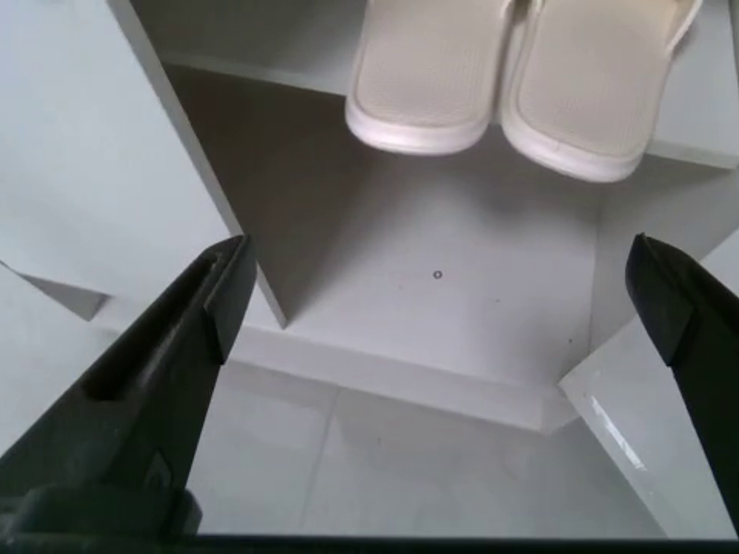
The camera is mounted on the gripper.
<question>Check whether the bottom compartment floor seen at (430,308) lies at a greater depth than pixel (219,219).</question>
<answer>yep</answer>
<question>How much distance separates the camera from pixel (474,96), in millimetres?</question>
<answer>248 mm</answer>
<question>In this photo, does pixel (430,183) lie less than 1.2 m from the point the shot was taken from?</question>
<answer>yep</answer>
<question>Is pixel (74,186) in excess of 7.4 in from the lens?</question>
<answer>yep</answer>
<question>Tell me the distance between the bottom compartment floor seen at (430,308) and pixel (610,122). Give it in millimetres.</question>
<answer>251 mm</answer>
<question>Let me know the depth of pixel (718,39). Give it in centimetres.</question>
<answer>26.2 cm</answer>
